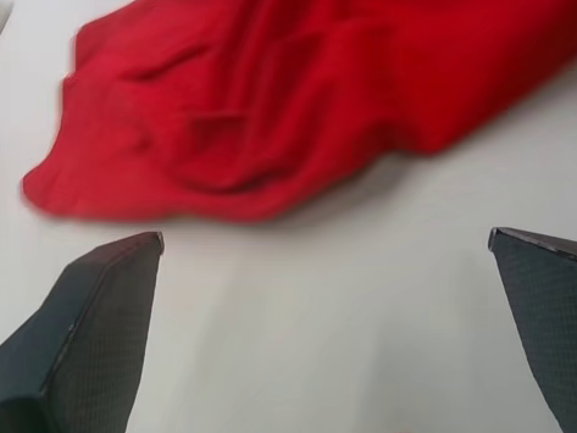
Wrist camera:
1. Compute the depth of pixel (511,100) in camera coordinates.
0.142 m or so.
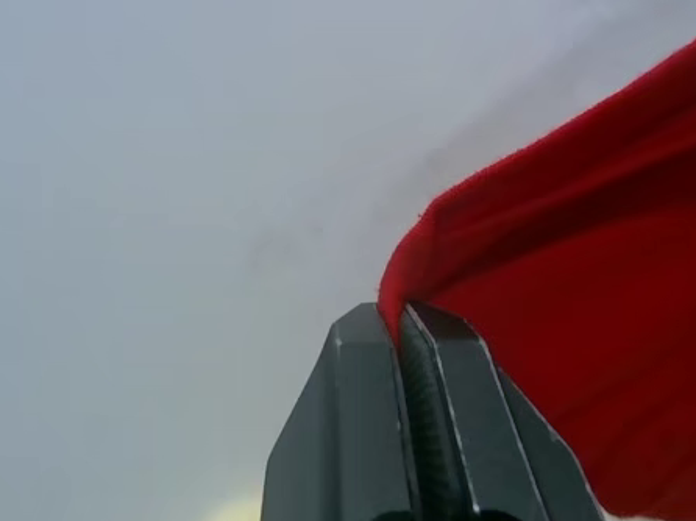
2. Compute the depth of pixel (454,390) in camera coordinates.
0.071 m or so.
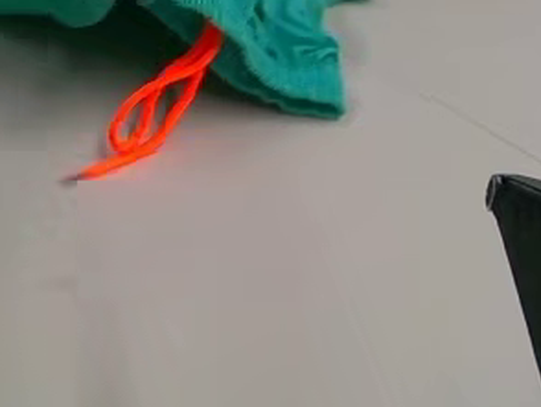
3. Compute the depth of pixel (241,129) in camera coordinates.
0.367 m or so.
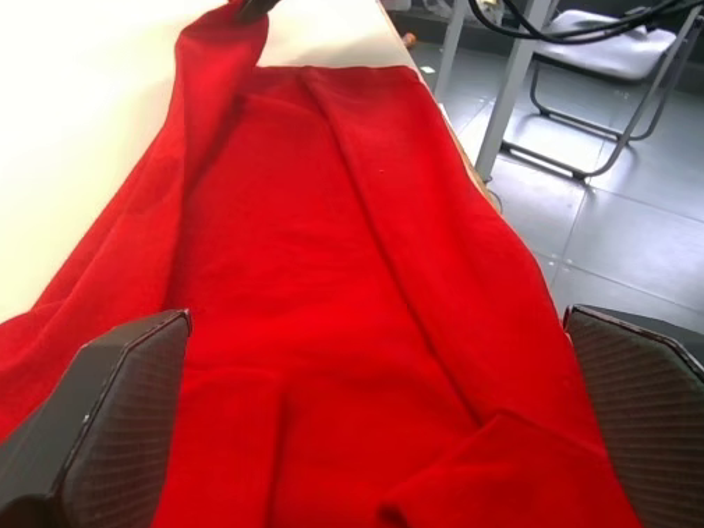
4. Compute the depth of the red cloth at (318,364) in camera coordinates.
0.189 m or so.
